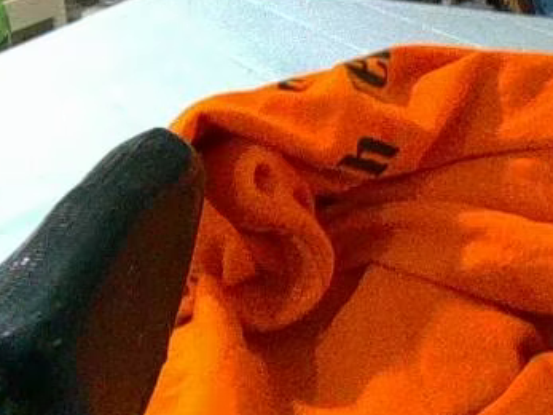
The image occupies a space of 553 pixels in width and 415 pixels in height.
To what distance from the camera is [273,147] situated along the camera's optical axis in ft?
0.554

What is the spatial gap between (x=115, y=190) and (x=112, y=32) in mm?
504

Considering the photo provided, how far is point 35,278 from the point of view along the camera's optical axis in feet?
0.221

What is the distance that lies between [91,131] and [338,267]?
237mm

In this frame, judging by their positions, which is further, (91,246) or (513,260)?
(513,260)

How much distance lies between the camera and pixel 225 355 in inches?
5.95

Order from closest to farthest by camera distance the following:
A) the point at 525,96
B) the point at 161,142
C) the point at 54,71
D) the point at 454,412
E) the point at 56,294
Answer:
1. the point at 56,294
2. the point at 161,142
3. the point at 454,412
4. the point at 525,96
5. the point at 54,71

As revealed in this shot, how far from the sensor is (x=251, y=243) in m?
0.167

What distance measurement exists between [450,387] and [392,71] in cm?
9.2

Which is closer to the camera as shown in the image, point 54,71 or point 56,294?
point 56,294

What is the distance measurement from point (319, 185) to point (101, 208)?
109 millimetres

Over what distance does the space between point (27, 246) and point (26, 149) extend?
0.304m

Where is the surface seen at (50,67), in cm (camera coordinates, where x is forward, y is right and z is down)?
(46.9, -15.7, -9.8)

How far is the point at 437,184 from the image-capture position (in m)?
0.187

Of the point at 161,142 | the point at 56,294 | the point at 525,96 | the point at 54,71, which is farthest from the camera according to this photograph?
the point at 54,71

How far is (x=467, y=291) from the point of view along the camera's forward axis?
0.558ft

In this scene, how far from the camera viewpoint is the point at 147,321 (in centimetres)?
8.0

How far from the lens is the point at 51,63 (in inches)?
18.71

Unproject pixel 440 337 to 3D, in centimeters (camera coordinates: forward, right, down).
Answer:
(16.1, 4.1, 3.2)

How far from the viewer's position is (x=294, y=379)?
0.513 feet

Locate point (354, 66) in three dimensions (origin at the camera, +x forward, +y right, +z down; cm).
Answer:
(18.7, 2.3, -4.2)

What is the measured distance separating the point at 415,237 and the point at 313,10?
50.0 cm

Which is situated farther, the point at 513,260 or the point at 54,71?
the point at 54,71
